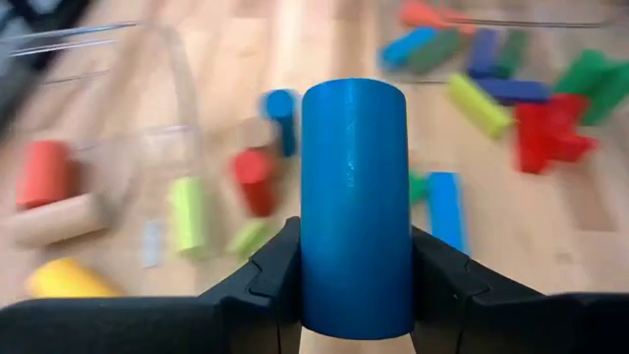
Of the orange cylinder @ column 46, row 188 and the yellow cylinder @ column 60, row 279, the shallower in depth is the yellow cylinder.
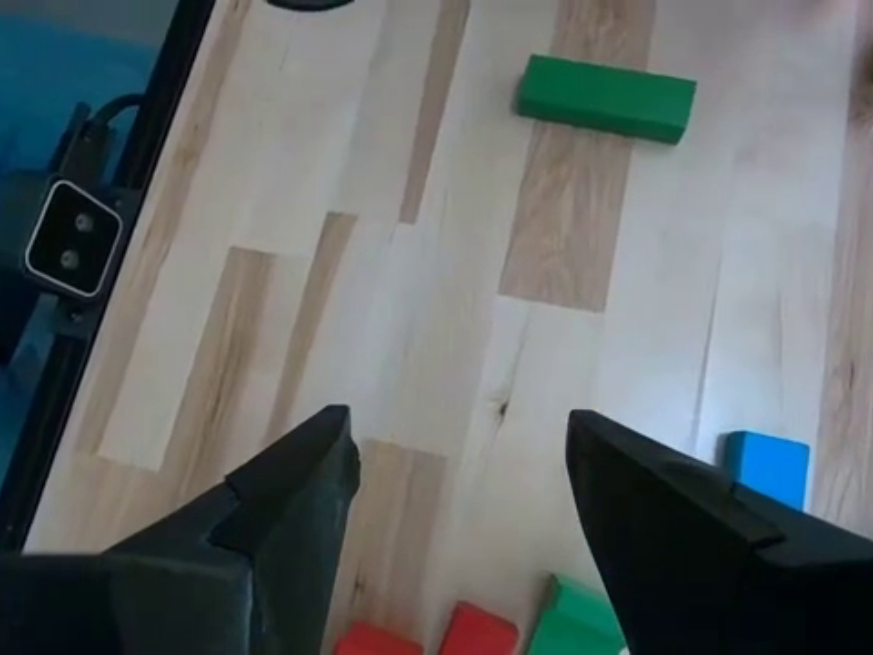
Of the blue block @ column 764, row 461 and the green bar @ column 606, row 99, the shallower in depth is the blue block.
